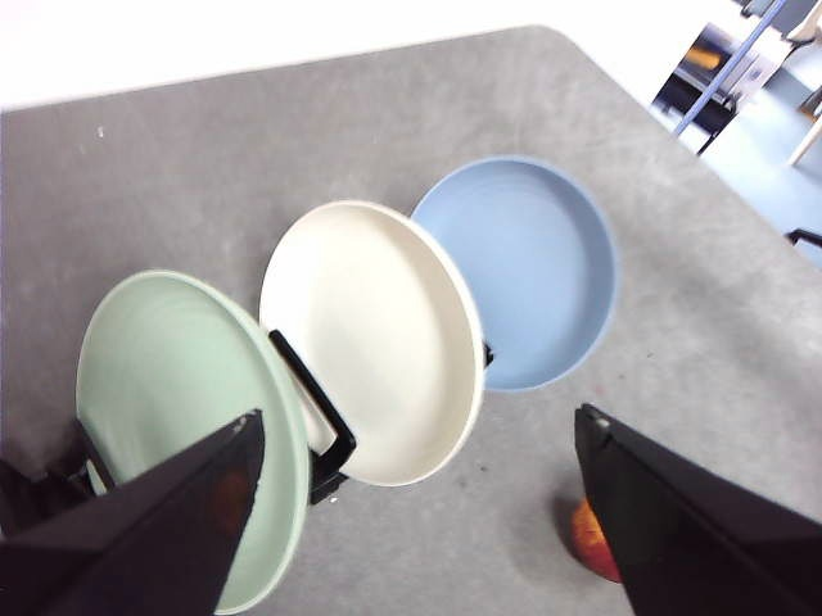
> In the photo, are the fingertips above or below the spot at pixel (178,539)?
above
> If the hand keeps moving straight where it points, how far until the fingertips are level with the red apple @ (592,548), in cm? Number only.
24.6
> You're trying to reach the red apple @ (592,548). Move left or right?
right
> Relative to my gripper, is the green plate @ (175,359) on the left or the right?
left
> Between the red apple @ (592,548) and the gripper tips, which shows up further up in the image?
the gripper tips
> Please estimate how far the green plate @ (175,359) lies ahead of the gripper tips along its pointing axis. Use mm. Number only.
221
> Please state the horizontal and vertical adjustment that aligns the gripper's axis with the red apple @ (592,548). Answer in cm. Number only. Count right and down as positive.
13.3, 26.2
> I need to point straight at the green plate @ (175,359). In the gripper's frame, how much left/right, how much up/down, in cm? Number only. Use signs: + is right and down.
-15.5, 8.8
